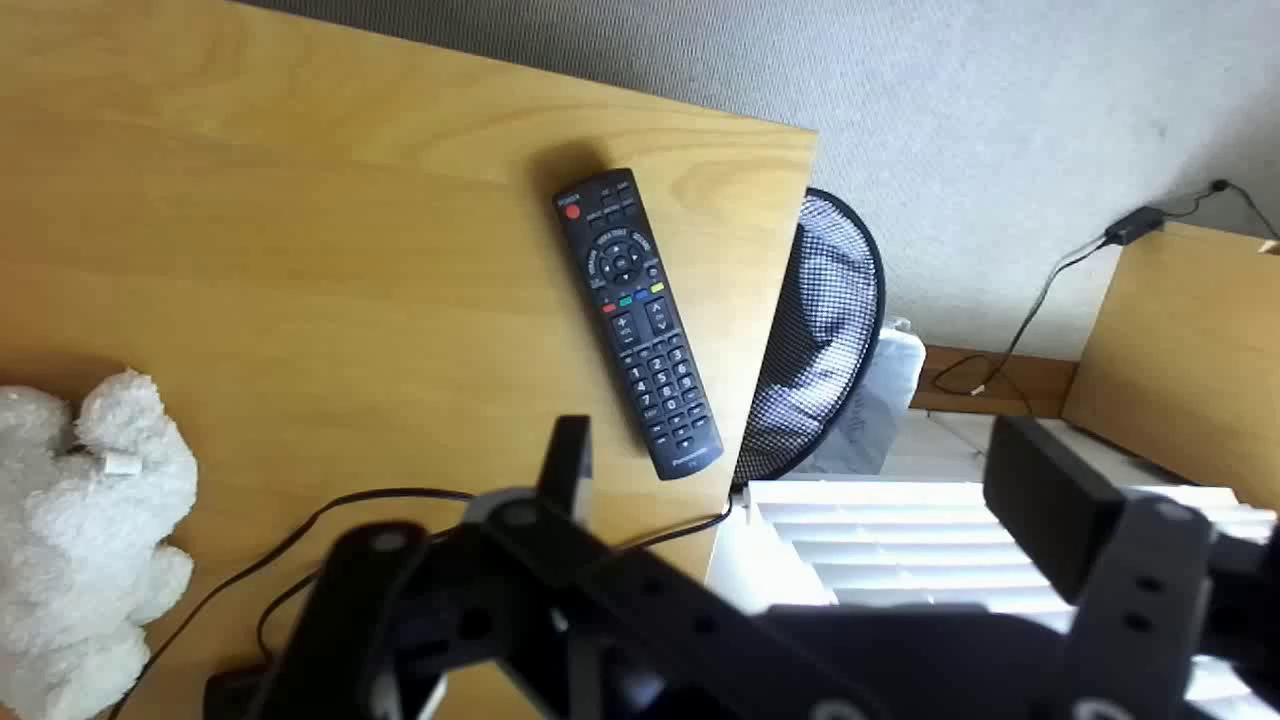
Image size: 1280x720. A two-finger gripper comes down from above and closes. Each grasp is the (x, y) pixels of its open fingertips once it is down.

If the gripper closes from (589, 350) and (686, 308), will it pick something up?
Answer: Yes

